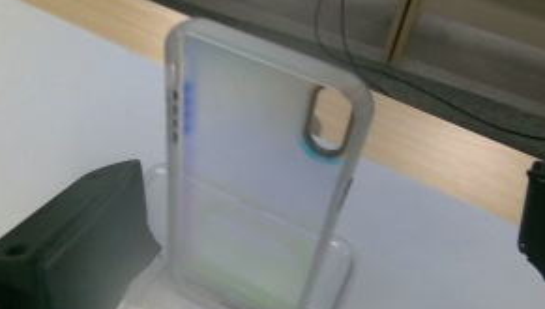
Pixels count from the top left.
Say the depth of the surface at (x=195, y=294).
Approximately 221 millimeters.
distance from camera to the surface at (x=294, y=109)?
137 millimeters or so.
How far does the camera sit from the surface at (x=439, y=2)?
1287 millimeters from the camera.
